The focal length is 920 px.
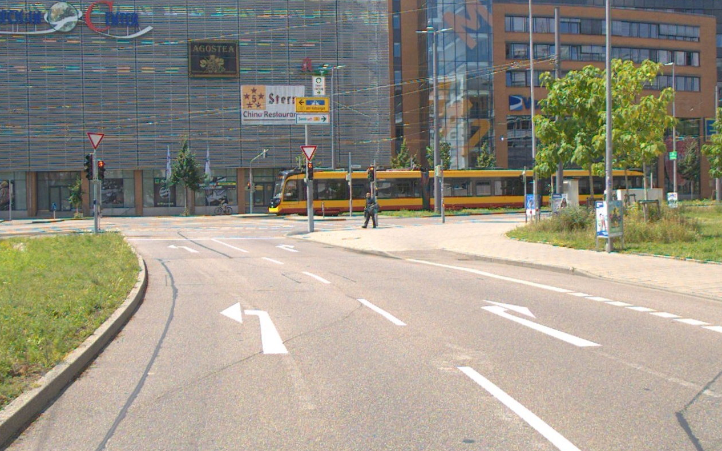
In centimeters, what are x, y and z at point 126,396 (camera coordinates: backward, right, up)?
(-741, -188, -131)

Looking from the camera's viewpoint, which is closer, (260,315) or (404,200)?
(260,315)

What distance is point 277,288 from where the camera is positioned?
55.3 feet

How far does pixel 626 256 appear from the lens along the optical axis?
2224 centimetres

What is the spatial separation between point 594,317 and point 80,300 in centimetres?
730

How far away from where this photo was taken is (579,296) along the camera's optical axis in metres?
15.1

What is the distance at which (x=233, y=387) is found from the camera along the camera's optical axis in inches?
304

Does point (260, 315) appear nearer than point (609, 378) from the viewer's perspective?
No

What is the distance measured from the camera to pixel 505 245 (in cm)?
2751

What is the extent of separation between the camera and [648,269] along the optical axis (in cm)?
1924

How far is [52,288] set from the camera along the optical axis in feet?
50.5

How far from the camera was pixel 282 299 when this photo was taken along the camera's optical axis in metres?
14.7

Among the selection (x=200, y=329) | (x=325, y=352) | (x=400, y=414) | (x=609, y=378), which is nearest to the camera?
(x=400, y=414)

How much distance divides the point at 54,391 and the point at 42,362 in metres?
1.19

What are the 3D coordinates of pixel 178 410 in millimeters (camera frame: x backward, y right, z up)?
(-6809, -1341, -1297)

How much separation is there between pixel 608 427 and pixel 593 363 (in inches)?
98.7

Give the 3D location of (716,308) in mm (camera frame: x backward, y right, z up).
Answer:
(-13278, 5078, -1125)

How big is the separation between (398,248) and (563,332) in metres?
18.1

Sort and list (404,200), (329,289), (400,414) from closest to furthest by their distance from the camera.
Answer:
(400,414)
(329,289)
(404,200)

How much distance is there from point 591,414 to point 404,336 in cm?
403

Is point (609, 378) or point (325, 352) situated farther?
point (325, 352)

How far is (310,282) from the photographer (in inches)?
712

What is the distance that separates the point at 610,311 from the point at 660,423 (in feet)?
22.1
